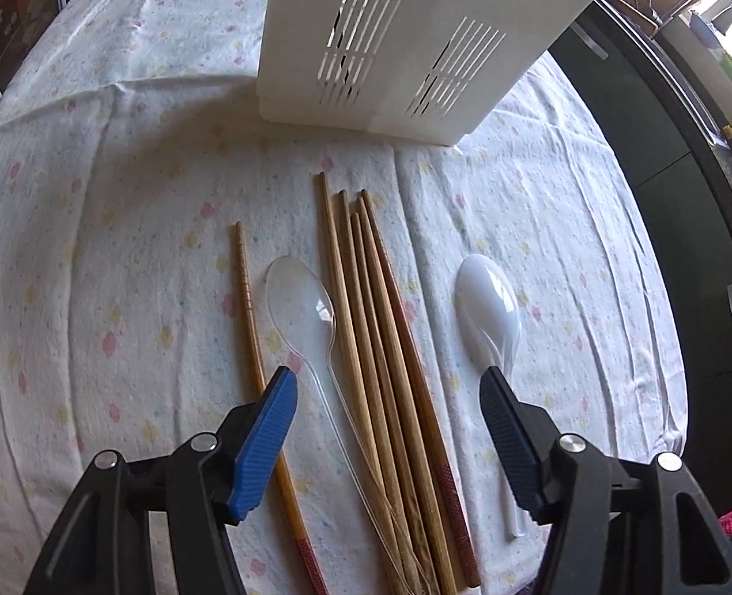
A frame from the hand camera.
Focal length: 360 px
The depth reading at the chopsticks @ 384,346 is 0.166 m.
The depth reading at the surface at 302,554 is 0.122 m.
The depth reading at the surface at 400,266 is 0.182 m.
